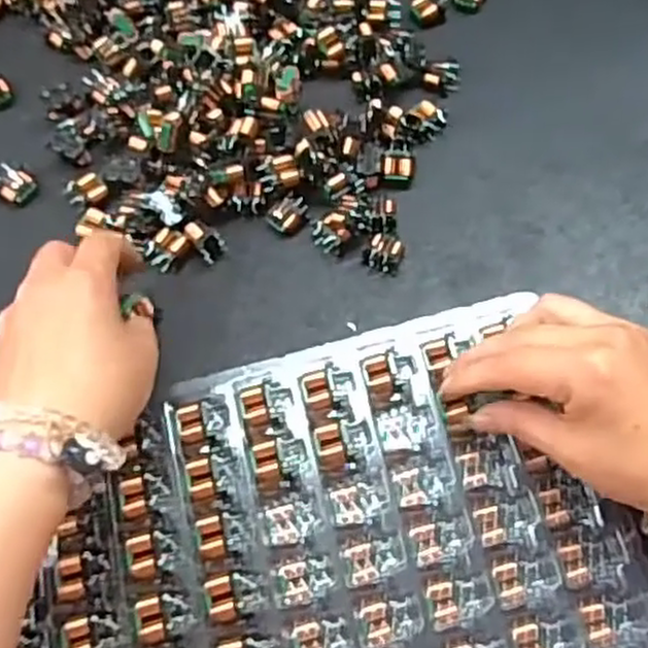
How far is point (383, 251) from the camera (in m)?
0.429
